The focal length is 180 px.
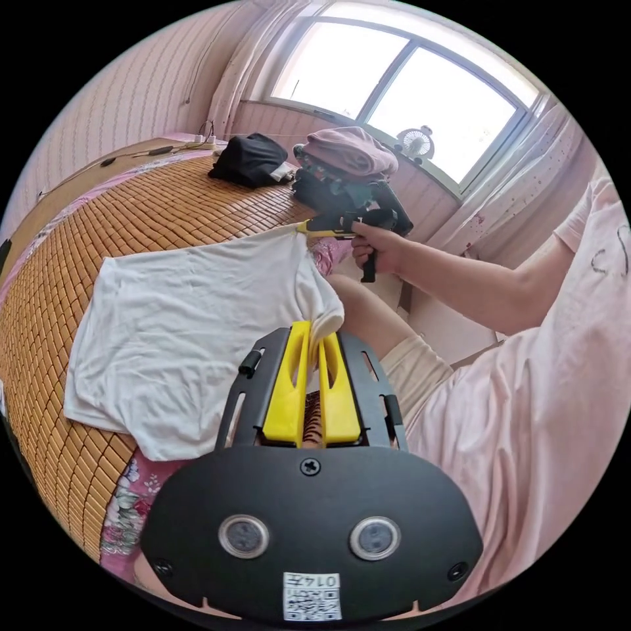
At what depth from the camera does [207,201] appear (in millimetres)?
450

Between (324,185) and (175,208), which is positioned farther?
(324,185)

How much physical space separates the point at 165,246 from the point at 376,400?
49.2 cm

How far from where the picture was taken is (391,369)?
26.8 cm

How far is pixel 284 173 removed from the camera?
642mm

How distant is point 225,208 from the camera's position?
455 mm

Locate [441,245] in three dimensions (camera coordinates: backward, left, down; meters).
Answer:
(-1.258, -1.022, -0.625)

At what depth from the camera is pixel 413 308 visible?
150.6cm

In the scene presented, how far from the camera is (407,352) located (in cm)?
28.5

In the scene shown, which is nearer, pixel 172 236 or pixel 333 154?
pixel 172 236

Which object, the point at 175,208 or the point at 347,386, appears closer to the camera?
the point at 347,386

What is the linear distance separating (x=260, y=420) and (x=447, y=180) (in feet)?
6.381

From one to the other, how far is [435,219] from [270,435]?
178.7 cm

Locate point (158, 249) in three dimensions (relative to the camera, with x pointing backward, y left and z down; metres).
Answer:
(-0.306, 0.359, -0.161)

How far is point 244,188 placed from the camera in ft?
1.821

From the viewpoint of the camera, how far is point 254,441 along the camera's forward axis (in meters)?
0.056

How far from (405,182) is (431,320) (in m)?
1.114

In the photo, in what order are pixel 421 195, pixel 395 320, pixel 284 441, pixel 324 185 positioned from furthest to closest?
pixel 421 195, pixel 324 185, pixel 395 320, pixel 284 441

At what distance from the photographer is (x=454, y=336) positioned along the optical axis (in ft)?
2.807

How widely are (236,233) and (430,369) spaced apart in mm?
521

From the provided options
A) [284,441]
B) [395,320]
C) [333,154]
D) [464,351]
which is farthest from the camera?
[464,351]

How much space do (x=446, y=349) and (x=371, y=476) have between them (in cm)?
107.1

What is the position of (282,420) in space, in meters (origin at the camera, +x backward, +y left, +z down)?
(-0.064, 0.013, 0.038)
